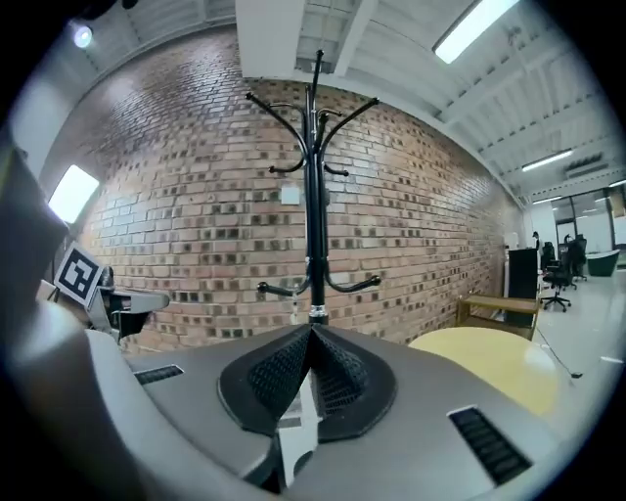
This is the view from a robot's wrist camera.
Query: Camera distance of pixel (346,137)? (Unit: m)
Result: Its depth is about 0.828 m.
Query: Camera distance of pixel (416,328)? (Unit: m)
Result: Its depth is about 0.863 m.
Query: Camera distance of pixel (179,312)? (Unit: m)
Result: Its depth is about 0.583 m.
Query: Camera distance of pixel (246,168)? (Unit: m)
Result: Its depth is about 0.694 m.
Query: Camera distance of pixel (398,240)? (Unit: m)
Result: Its depth is about 0.855 m.
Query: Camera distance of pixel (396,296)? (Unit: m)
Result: Its depth is about 0.833 m.
